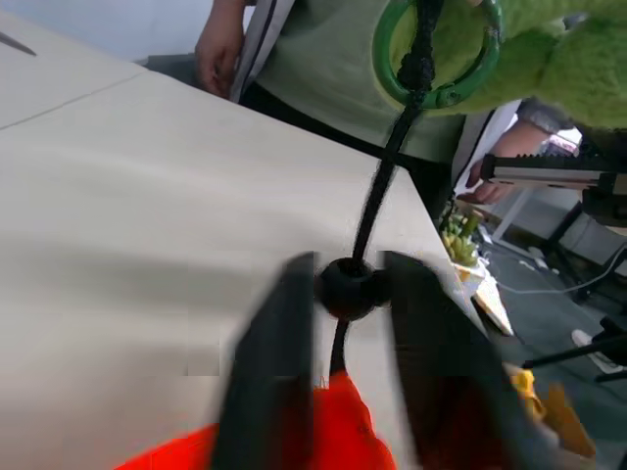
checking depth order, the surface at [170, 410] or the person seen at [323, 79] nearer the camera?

The surface at [170, 410]

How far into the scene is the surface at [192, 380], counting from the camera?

16.5 cm

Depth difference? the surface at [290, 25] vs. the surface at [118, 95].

17.6 cm

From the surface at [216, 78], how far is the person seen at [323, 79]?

20.0 cm

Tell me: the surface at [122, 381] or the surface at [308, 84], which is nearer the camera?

The surface at [122, 381]

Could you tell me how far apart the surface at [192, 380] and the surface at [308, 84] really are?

52.4 cm

